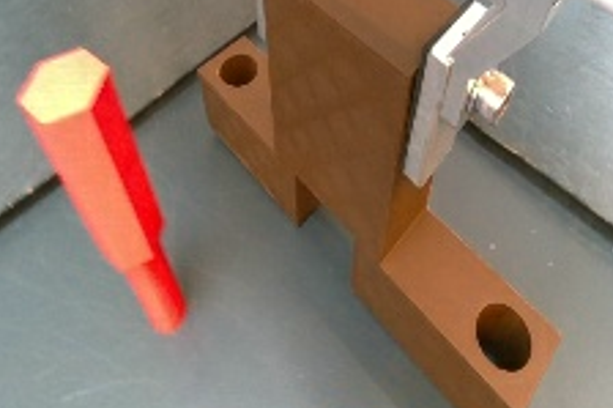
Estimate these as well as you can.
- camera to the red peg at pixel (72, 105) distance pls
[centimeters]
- The depth is 11.0 cm.
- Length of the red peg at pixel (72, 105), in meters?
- About 0.098 m, I think.
